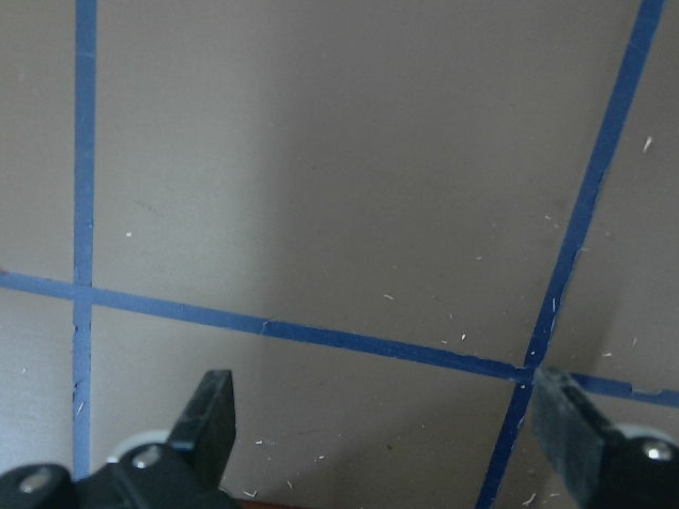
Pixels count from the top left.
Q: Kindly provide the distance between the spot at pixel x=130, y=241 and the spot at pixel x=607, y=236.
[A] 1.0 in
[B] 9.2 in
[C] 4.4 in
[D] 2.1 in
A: [B]
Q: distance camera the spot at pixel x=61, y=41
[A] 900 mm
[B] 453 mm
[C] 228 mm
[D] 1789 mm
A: [C]
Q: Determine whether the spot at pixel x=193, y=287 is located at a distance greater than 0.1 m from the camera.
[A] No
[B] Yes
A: [B]
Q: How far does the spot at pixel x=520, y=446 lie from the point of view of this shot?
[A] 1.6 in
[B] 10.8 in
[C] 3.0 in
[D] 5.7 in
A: [B]
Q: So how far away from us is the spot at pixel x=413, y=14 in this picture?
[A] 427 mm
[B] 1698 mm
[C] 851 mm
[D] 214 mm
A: [D]
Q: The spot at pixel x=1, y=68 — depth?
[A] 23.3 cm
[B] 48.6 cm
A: [A]
